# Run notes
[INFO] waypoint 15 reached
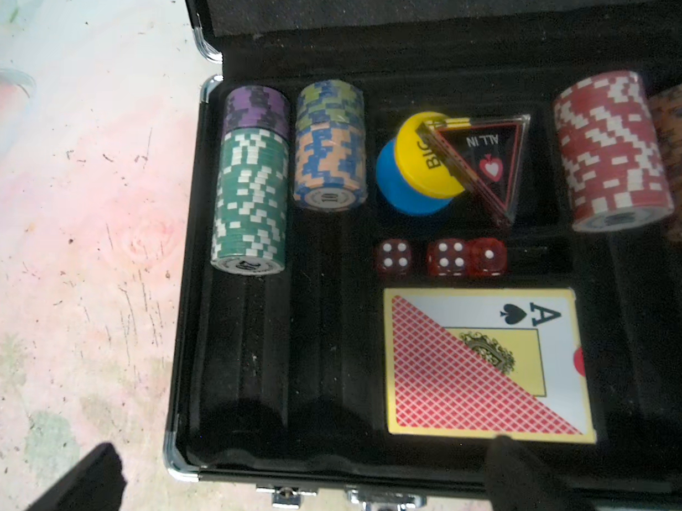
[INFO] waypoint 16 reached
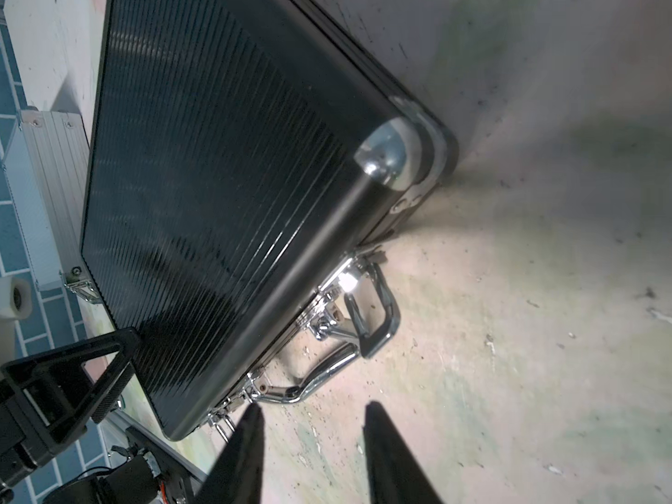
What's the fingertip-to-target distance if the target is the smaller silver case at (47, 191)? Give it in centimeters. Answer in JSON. {"result_cm": 43.2}
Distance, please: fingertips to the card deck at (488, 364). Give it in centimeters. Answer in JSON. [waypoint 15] {"result_cm": 12.1}
